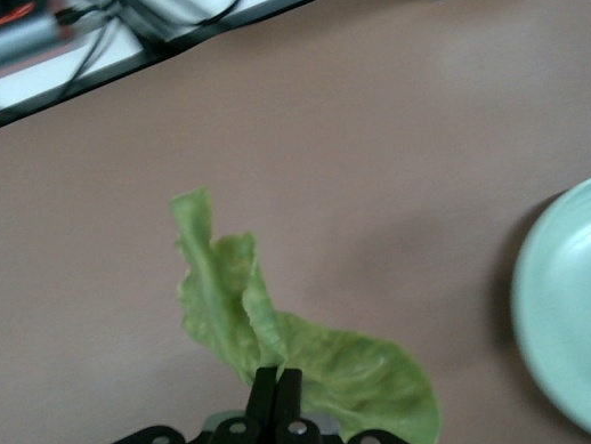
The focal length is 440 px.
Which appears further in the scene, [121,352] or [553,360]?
[121,352]

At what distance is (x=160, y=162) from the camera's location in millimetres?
366

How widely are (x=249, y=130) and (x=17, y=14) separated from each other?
198 millimetres

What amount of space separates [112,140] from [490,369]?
1.146 ft

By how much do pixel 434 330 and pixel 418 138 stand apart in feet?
0.491

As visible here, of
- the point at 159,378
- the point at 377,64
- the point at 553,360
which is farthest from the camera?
the point at 377,64

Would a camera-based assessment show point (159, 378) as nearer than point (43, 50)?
Yes

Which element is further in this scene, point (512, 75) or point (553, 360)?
point (512, 75)

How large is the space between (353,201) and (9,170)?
0.287 metres

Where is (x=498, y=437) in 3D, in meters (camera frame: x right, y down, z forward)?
(0.149, 0.159, 0.314)

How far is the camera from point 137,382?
0.341 meters

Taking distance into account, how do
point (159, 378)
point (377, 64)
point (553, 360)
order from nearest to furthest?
point (553, 360), point (159, 378), point (377, 64)

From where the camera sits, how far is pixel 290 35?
371 millimetres

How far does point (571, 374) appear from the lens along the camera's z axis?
305mm

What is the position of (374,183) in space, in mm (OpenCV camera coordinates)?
(63, -30, 349)

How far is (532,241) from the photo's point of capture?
310 millimetres

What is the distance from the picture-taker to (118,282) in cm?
35.4

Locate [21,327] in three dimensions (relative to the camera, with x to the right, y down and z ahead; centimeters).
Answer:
(-22.1, 8.5, 35.5)

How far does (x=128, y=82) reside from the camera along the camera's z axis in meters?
0.377

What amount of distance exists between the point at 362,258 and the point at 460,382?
0.118m

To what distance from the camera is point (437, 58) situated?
1.178 ft

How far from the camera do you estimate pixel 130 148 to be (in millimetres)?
369

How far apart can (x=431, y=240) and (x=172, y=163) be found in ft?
0.707
